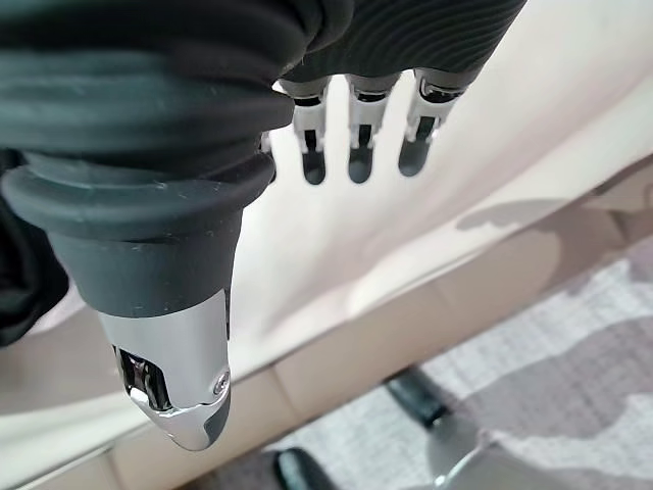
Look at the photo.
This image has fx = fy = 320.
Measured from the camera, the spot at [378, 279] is 12 in away.
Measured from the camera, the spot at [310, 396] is 13 in away.
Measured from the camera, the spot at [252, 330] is 10 in away.
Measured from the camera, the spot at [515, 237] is 13 in away.
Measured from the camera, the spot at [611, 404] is 19 in away.
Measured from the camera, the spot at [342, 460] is 21 in away.
